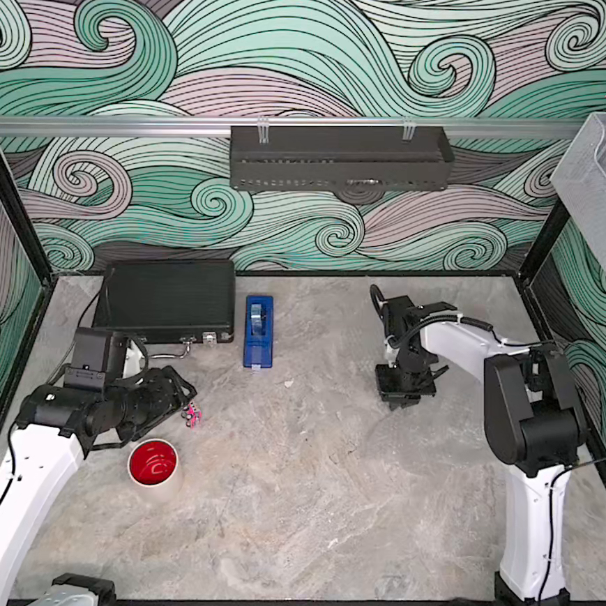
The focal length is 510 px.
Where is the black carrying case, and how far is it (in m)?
(132, 305), 1.101 m
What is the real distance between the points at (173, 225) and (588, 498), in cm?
98.7
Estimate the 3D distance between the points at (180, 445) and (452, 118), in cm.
80.8
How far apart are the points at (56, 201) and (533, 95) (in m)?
0.992
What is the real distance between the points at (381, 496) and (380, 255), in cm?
59.1
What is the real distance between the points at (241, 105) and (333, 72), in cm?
18.3
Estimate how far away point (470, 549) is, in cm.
83.1
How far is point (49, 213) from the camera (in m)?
1.154
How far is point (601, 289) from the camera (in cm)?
101.8
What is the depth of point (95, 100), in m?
0.963
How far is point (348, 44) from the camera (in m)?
0.871
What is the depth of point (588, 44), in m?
0.871
